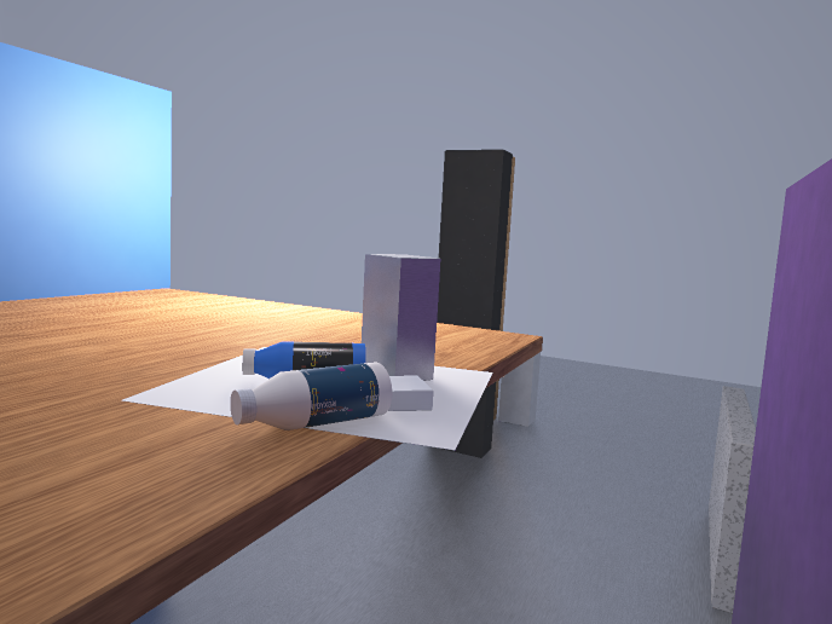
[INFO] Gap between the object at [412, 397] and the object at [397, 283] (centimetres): 4cm
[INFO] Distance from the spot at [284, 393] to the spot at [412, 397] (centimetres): 15cm
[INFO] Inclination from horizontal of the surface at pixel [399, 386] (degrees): 2°
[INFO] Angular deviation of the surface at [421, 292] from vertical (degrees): 0°
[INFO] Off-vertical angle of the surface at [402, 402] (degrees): 0°
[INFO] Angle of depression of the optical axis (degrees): 8°
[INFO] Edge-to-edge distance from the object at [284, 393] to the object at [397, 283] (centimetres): 10cm
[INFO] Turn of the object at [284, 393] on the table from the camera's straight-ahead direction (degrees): 53°
